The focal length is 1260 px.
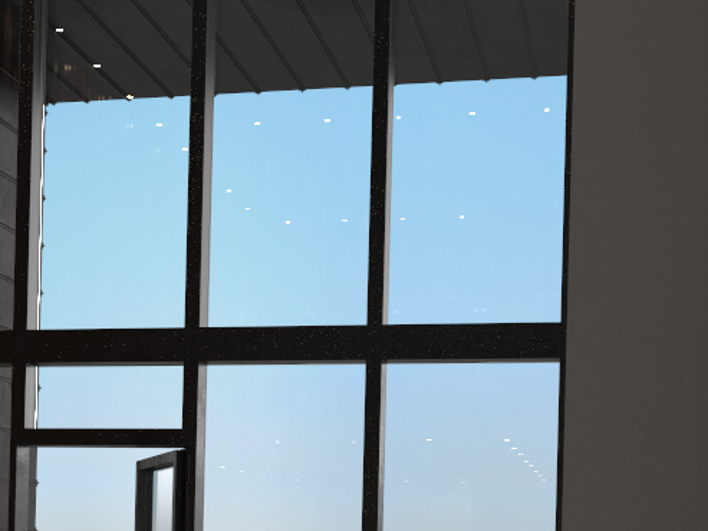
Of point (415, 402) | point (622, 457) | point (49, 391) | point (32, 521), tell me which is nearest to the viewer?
point (622, 457)

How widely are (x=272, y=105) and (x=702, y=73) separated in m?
1.93

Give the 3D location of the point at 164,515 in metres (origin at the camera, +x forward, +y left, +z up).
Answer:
(6.13, 0.94, -1.21)

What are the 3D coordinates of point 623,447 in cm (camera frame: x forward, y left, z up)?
(517, -112, -74)

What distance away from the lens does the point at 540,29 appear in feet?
19.5

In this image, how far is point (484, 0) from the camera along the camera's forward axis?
19.8 feet

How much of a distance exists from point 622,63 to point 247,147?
1732 mm

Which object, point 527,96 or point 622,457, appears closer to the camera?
point 622,457

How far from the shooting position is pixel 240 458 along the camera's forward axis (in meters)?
5.79

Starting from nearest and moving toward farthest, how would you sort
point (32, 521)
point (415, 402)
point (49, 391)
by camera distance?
point (415, 402) < point (49, 391) < point (32, 521)

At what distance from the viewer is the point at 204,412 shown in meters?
5.87

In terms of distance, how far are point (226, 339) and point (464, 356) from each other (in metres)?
1.10

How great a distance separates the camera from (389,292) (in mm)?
5816

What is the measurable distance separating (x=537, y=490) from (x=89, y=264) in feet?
7.84

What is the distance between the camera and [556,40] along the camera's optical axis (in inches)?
233

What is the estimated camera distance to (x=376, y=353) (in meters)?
5.65

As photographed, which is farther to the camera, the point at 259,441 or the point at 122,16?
the point at 122,16

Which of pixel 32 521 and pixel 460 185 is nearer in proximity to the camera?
pixel 460 185

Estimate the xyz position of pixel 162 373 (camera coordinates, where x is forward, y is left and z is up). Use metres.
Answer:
(5.97, 0.90, -0.50)

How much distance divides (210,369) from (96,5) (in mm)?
1843

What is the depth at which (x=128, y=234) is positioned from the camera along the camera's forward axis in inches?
243

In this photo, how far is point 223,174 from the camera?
6.12m

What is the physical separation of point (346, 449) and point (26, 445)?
1.55 m
